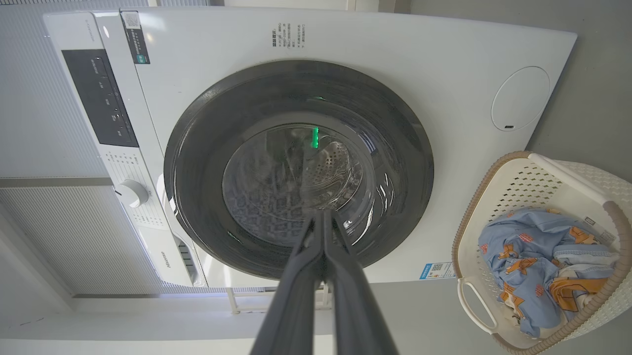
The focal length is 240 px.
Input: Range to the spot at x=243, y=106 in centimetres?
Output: 32.7
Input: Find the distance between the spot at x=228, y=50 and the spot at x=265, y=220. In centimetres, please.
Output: 31.6
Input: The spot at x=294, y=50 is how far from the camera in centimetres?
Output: 32.4
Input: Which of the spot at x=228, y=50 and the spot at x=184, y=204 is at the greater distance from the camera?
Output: spot at x=184, y=204
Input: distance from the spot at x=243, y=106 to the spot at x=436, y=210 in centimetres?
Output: 42.5
